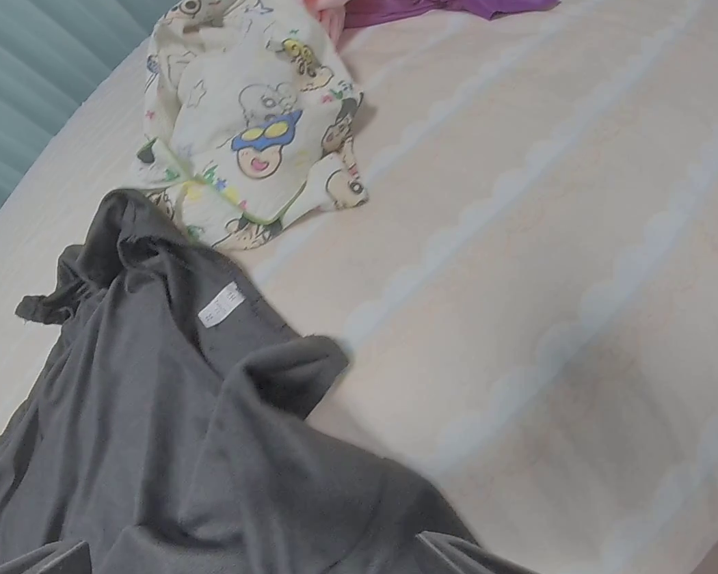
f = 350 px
Of the point at column 220, row 504 and the point at column 178, row 106, the camera is farther from the point at column 178, row 106.
Between the point at column 104, row 401 and the point at column 473, row 433, the distance is 248 millimeters.
The segment joining the point at column 207, row 297 and the point at column 248, row 61 has a length of 166 millimeters.
